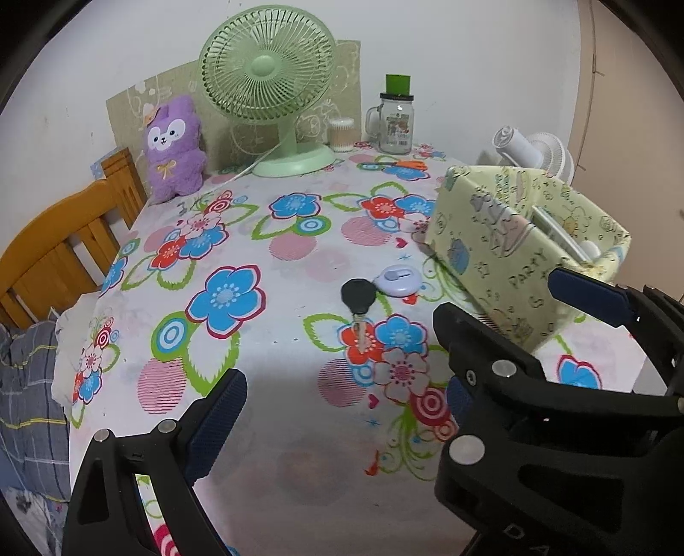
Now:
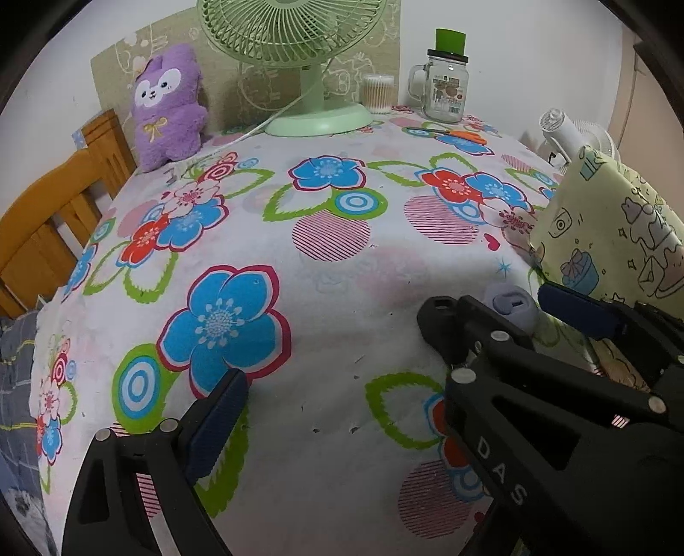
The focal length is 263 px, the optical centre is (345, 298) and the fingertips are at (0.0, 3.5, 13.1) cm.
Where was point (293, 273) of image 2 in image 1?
[269, 268]
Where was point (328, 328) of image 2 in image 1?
[286, 294]
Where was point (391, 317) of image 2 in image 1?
[322, 287]
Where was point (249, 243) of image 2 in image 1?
[243, 253]
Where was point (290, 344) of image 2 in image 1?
[265, 303]
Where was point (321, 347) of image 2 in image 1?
[282, 303]
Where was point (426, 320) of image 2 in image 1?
[345, 290]
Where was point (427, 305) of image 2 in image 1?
[348, 283]
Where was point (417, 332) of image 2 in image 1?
[336, 294]
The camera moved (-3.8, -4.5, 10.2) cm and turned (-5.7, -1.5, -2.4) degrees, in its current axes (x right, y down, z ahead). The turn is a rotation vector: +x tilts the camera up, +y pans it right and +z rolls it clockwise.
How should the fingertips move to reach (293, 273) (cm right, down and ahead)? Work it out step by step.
Match in image 1: (269, 268)
Lens distortion: small
Without the rotation = (269, 268) rotated by (5.7, 1.5, 2.4) degrees = (277, 238)
Disparity in y = 238 − 273 = -35 px
Pixels from centre = 238 − 298 = -60 px
Depth = (focal length × move down − pixels from centre × move ahead) ÷ disparity = (263 × (-4.5) − (-60) × 10.2) ÷ (-35) = (-1183.5 − (-612)) ÷ (-35) = -571.5 ÷ (-35) = 16.3 cm
Right of the camera = (x − centre x) × depth ÷ focal length = (293 − 345) × 16.3 ÷ 263 = -3.2 cm
Down from the camera = (y − centre y) × depth ÷ focal length = (273 − 298) × 16.3 ÷ 263 = -1.5 cm
Offset = (right, down, depth) − fingertips = (-3.2, -1.5, 16.3) − (0.0, 3.5, 13.1) = (-3.2, -5.0, 3.2) cm
Would the fingertips close on that exact spot? no
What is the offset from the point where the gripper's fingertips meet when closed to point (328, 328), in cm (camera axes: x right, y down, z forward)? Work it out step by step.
Match in image 1: (286, 294)
Lens distortion: small
Without the rotation = (286, 294) rotated by (5.7, 1.5, 2.4) degrees = (294, 265)
Disparity in y = 265 − 328 = -63 px
Pixels from centre = 265 − 298 = -33 px
Depth = (focal length × move down − pixels from centre × move ahead) ÷ disparity = (263 × (-4.5) − (-33) × 10.2) ÷ (-63) = (-1183.5 − (-336.6)) ÷ (-63) = -846.9 ÷ (-63) = 13.4 cm
Right of the camera = (x − centre x) × depth ÷ focal length = (328 − 345) × 13.4 ÷ 263 = -0.9 cm
Down from the camera = (y − centre y) × depth ÷ focal length = (328 − 298) × 13.4 ÷ 263 = 1.5 cm
Offset = (right, down, depth) − fingertips = (-0.9, 1.5, 13.4) − (0.0, 3.5, 13.1) = (-0.9, -2.0, 0.3) cm
Would the fingertips close on that exact spot? maybe
